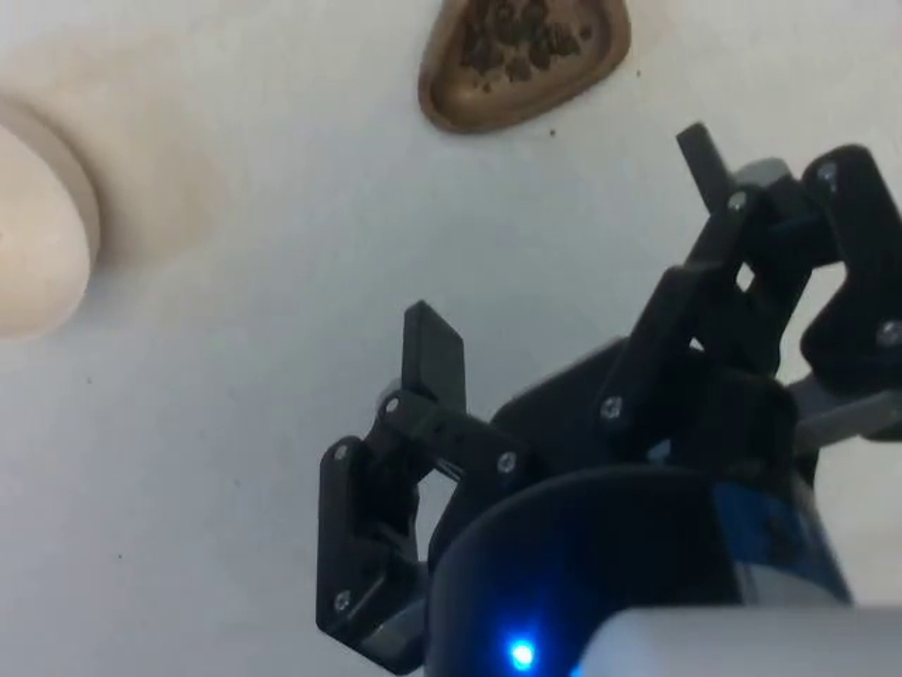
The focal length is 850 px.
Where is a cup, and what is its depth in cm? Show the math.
Position in the image: (37, 226)
Edge pixels: (50, 129), (50, 330)
Span in pixels = 330 - 129 = 201 px
Real span ≈ 9.4 cm
Depth = focal length × real span / span in pixels = 850 × 9.4 / 201 = 39.8 cm
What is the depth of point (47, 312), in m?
0.425
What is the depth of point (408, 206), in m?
0.427
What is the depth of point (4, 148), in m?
0.420
